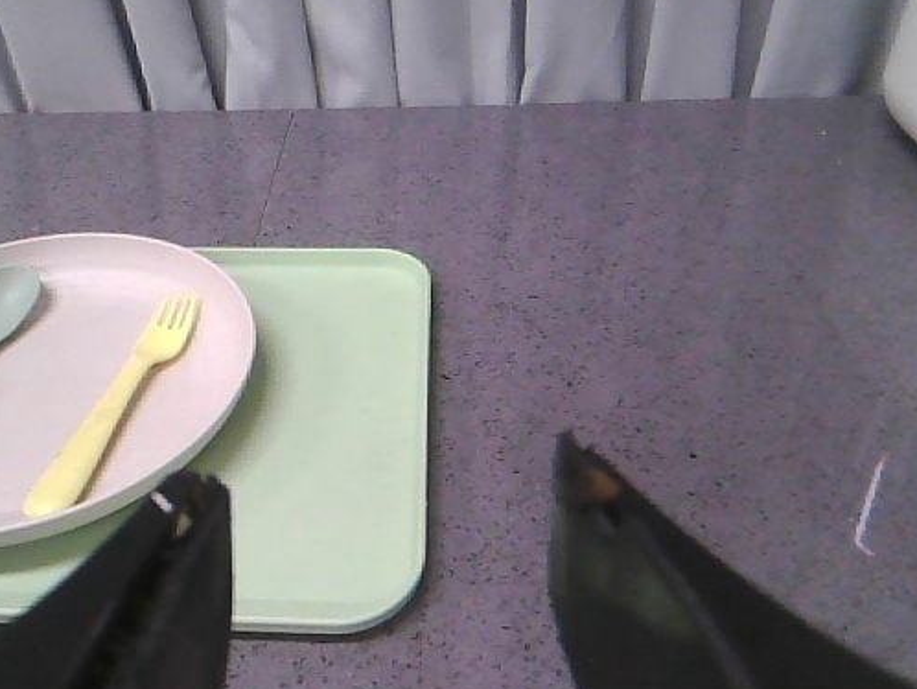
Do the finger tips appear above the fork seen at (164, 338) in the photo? No.
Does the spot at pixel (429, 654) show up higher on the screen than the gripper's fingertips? No.
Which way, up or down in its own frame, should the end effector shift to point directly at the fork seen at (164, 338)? Go down.
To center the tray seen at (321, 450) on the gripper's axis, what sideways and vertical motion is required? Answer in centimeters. Move 2.6 centimeters left and 15.6 centimeters down.
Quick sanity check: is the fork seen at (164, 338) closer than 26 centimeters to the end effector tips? No.
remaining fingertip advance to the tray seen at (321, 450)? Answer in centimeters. Roughly 27.7 centimeters.
